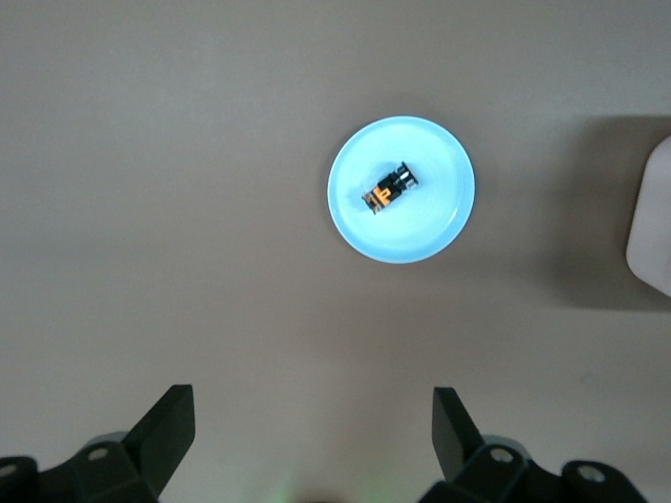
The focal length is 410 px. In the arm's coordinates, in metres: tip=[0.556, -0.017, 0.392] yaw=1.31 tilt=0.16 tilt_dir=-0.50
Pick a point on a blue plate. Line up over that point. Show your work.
Blue plate: at (420, 222)
Going straight down, the gripper lands at: (341, 234)
Offset right in the image ≈ 0.105 m
Offset up in the image ≈ 0.013 m
Image right, in the arm's axes = (cos(yaw), sin(yaw)) = (cos(1.31), sin(1.31)) = (0.258, 0.966)
Image up, in the arm's axes = (-sin(yaw), cos(yaw)) = (-0.966, 0.258)
Move = offset right × image right + offset up × image up = 0.105 × (0.258, 0.966) + 0.013 × (-0.966, 0.258) = (0.015, 0.105) m
Goal = tip + move = (0.556, -0.017) + (0.015, 0.105) = (0.571, 0.088) m
Distance to move = √(0.015² + 0.105²) = 0.106 m
Lined up before the move (within 0.02 m)? 0.106 ≥ 0.02, so no
